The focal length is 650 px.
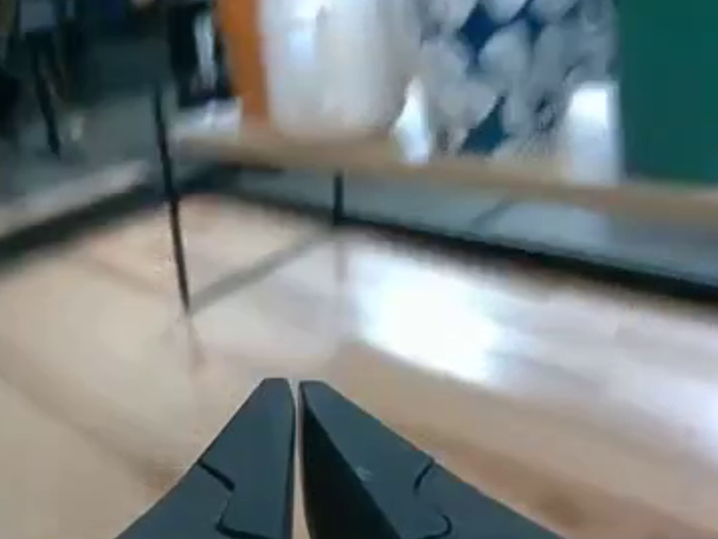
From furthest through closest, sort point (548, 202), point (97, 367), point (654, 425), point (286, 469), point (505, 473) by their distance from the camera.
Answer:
point (97, 367)
point (654, 425)
point (505, 473)
point (548, 202)
point (286, 469)

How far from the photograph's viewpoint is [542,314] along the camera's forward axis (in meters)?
0.50

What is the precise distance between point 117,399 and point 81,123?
461.9 centimetres

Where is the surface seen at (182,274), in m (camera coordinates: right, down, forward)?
(-0.141, 0.004, 0.507)

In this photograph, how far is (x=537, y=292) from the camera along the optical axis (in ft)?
1.74

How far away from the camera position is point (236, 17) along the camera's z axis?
1.399 feet

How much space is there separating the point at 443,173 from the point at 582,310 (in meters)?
0.21

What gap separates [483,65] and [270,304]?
275 millimetres

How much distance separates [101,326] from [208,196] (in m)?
0.32

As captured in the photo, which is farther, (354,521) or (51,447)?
(51,447)

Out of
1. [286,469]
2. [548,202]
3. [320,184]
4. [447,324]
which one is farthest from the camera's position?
[320,184]

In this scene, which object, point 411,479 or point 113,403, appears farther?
point 113,403

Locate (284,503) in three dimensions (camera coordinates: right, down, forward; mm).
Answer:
(-8, 24, 65)

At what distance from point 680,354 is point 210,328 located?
1.039ft

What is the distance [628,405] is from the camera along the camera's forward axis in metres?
0.40

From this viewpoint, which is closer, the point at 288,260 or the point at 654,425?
the point at 654,425

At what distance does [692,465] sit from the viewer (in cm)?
35.5

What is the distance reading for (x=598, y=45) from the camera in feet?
1.05

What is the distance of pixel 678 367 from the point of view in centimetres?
43.6

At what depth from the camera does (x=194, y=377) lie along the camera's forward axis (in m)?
0.43

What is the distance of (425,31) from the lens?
1.049ft

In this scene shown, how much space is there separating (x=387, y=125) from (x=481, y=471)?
19.8 cm

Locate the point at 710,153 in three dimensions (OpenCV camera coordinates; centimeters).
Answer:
(13.6, -4.5, 28.5)
